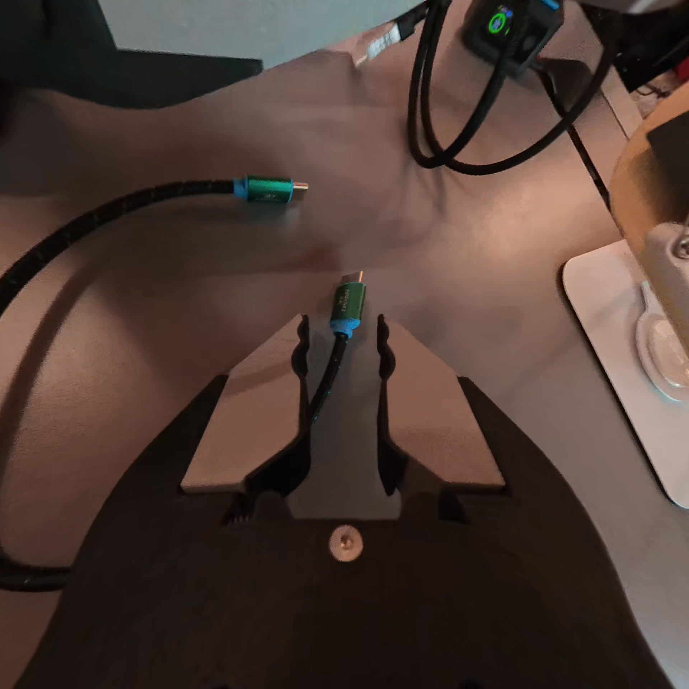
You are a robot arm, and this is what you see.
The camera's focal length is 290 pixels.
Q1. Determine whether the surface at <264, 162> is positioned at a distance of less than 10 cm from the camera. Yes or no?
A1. no

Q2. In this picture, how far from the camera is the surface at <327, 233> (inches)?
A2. 7.5 in

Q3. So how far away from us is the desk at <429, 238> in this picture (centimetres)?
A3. 21.7 cm

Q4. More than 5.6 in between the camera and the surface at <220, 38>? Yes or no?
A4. no

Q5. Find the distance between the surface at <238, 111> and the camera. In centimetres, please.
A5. 19.0 cm

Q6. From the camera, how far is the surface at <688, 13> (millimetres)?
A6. 1199 mm

